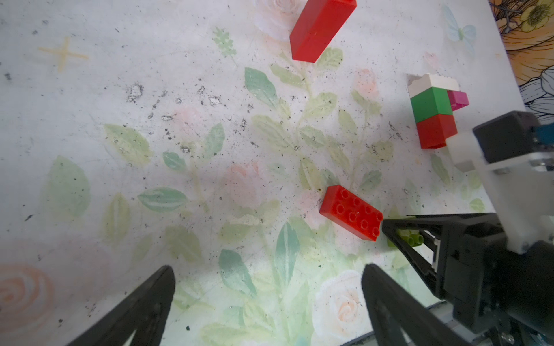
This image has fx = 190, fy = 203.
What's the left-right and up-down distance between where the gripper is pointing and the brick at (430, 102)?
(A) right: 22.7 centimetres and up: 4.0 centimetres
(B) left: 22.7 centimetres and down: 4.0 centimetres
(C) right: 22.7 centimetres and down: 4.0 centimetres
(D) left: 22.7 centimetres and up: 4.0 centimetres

(A)

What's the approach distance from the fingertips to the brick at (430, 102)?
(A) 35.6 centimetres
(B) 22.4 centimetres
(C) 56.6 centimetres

(B)

